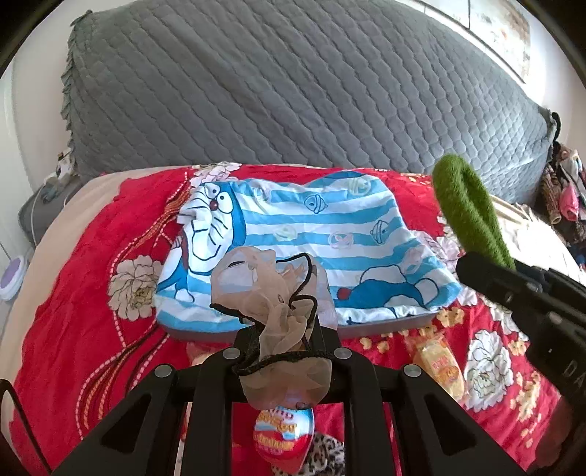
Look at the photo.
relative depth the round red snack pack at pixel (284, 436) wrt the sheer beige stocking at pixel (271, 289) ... 1.1 in
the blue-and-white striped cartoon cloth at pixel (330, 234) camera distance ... 12.8 in
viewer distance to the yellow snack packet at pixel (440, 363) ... 6.8 in
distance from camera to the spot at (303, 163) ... 21.5 in
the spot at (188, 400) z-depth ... 2.4 in
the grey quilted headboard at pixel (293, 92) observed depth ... 17.1 in
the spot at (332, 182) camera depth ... 13.8 in
